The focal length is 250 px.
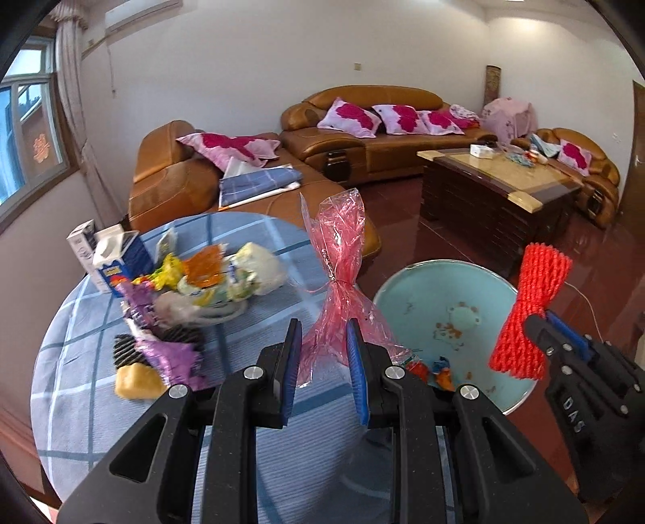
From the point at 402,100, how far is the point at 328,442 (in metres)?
2.873

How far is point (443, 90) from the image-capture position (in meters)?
2.561

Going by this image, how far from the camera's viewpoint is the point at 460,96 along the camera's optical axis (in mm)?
2695

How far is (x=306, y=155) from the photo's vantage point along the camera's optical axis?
1630mm

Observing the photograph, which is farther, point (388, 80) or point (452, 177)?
point (388, 80)

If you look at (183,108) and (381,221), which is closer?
(381,221)

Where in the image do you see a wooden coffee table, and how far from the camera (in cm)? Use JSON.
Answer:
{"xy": [496, 194], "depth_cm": 92.4}

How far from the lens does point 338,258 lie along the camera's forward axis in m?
0.133

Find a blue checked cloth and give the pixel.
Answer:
(81,403)

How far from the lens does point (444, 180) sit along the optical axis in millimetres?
1228

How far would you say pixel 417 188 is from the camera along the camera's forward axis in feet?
6.228

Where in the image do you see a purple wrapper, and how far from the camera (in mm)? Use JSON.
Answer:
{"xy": [169, 355], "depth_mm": 184}

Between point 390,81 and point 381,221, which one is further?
point 390,81

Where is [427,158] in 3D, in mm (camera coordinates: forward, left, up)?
(1258, -602, 616)

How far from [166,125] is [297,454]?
1.758m

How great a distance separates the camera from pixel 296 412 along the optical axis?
0.173m

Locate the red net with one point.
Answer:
[532, 306]

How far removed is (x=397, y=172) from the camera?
1927 mm

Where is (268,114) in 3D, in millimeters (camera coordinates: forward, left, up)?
(2123, 547, 1510)

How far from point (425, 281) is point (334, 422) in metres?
0.233

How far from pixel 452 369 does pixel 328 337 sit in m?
0.393

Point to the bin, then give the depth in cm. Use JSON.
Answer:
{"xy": [452, 290], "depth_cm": 33.5}

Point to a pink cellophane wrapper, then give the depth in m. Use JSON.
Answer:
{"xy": [341, 278], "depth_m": 0.132}
